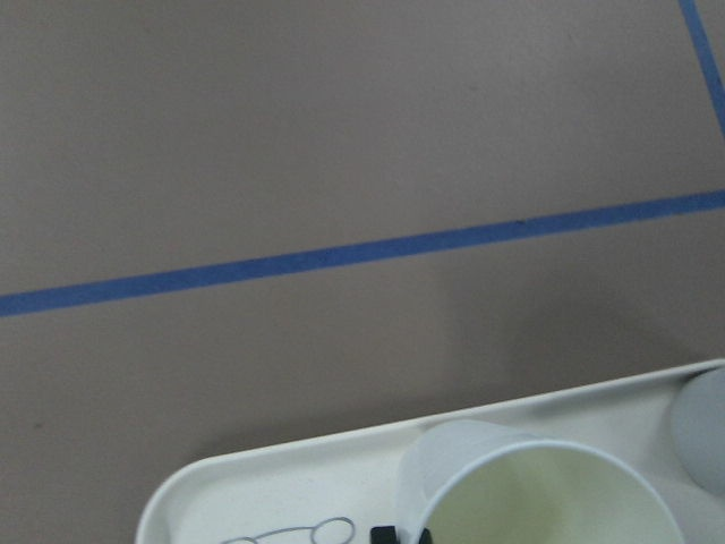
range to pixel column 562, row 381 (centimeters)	25.6
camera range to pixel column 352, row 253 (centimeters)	26.1
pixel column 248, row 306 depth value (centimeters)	25.1
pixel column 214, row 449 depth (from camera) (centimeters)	23.6
